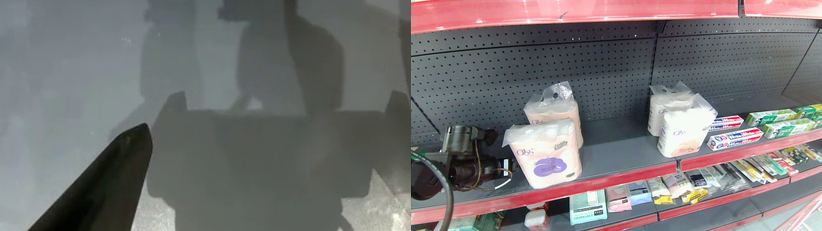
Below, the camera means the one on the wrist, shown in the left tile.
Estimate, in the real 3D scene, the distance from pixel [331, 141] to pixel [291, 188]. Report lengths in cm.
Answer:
2.7
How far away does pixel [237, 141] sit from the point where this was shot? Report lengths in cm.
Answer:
16.9
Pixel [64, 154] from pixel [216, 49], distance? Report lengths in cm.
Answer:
7.8
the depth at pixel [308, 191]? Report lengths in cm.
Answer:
16.3
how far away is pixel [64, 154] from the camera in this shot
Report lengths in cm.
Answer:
17.7
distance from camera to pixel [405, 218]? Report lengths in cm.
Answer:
15.5
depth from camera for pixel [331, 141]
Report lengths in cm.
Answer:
16.5
